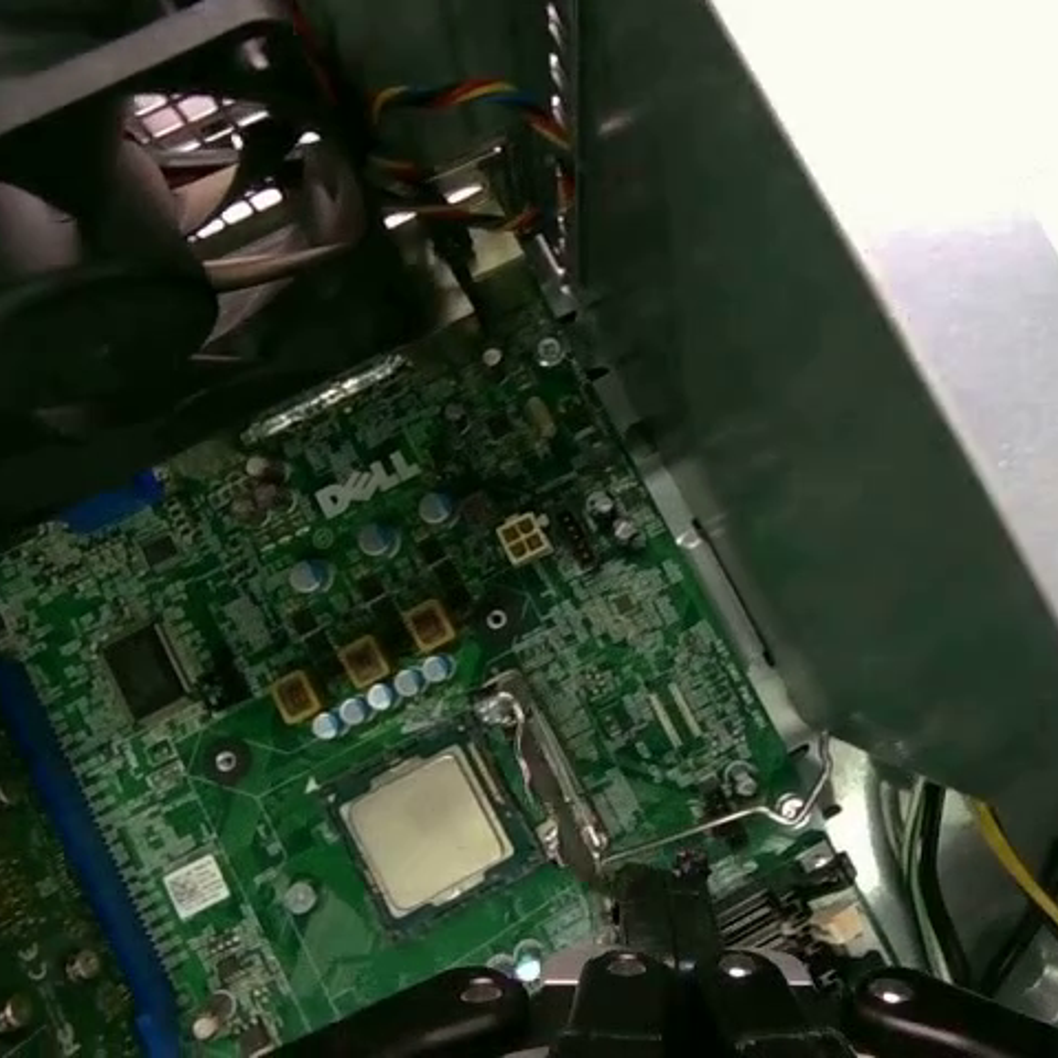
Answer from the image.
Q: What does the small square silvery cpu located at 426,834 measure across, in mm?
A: That'd be about 34 millimetres.
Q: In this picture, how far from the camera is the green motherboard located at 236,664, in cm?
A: The camera is 21.8 centimetres from the green motherboard located at 236,664.
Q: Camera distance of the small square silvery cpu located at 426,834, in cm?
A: The small square silvery cpu located at 426,834 sits about 21.0 centimetres away.
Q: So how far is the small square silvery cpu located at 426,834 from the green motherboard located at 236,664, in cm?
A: It comes to 6.4 centimetres.
